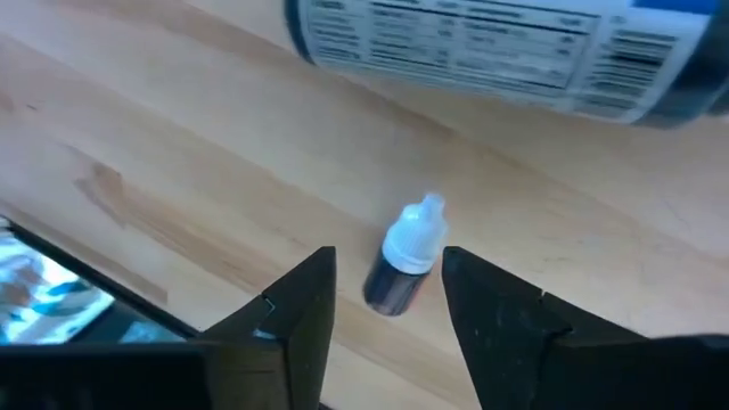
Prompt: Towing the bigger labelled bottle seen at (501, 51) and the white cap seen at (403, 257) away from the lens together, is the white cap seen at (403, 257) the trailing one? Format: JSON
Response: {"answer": "no"}

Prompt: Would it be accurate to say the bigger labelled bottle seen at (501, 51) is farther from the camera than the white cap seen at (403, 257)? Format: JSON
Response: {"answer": "no"}

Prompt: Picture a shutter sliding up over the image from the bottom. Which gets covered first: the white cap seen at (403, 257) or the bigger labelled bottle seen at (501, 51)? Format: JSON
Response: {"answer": "the white cap"}

